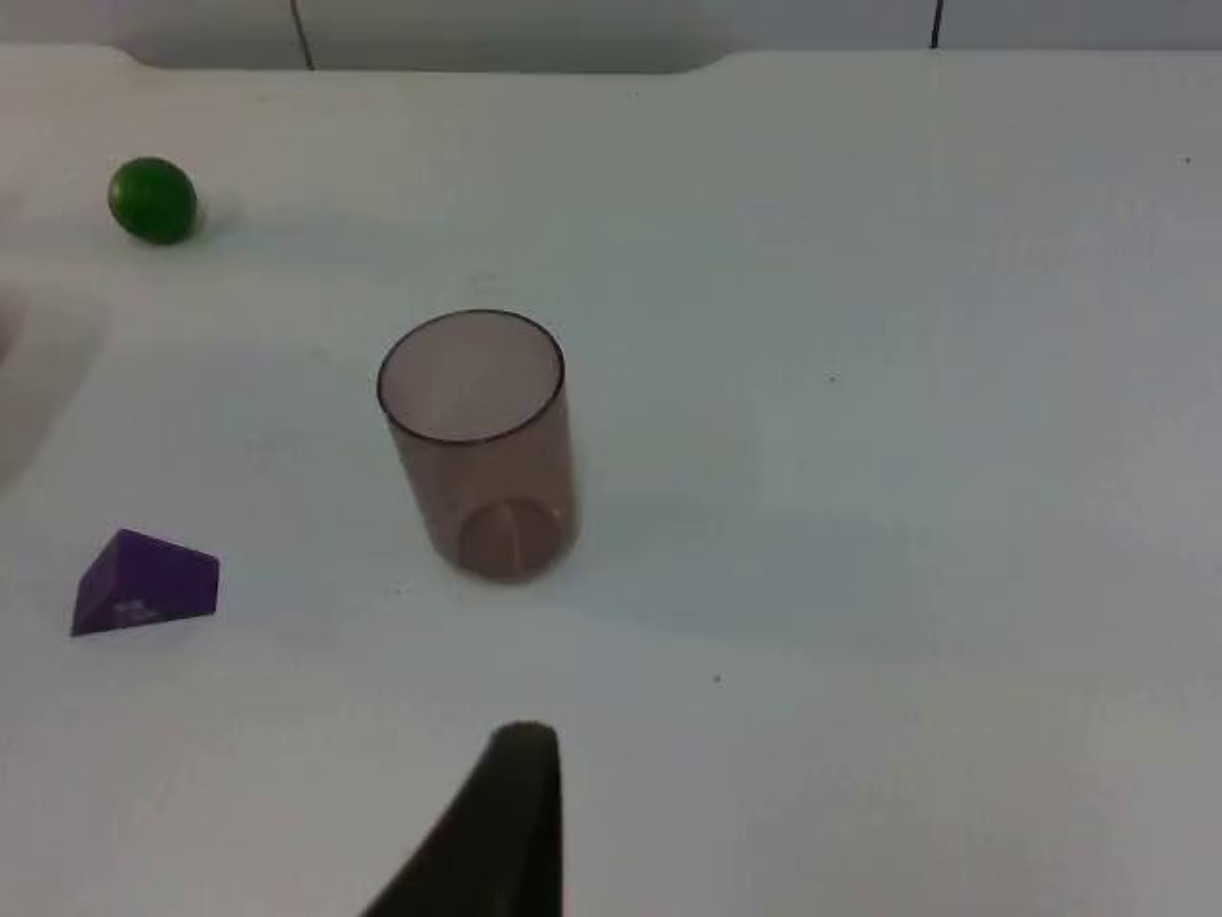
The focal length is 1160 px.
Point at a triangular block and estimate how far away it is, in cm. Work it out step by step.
Location: (146, 583)
Edge pixels: (135, 531), (149, 624)
Size in the image = √((149 − 135)² + (624 − 531)²) = 94 px
Real size ≈ 3.8 cm
Distance from the camera = focal length × real size ÷ size in the image = 1160 × 3.8 ÷ 94 = 46.9 cm
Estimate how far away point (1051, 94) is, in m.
0.682
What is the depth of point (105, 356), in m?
0.590
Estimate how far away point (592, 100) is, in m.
0.712
